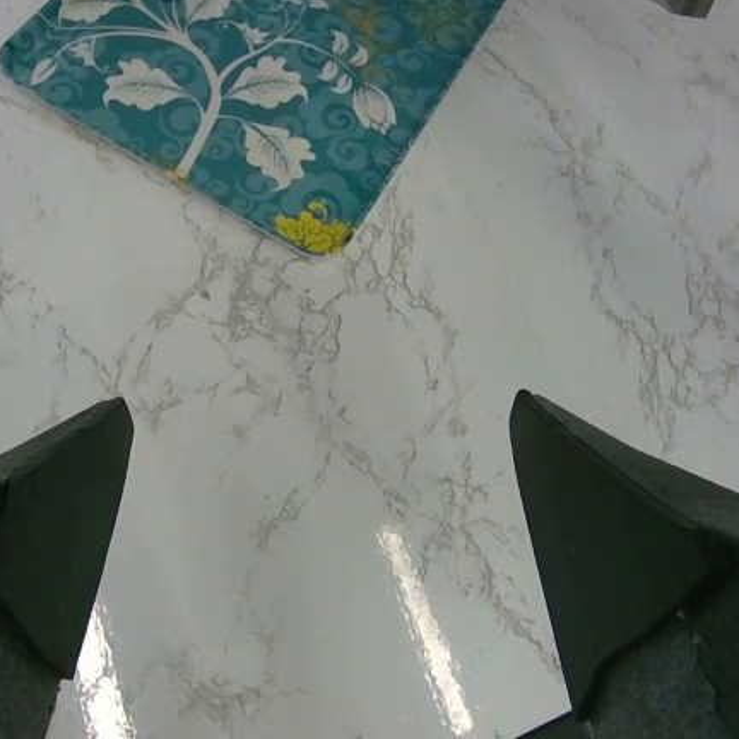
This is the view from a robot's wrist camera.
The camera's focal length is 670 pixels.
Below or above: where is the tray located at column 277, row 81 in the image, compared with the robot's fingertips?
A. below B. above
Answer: B.
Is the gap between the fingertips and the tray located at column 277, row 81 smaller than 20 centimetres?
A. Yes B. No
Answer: B.
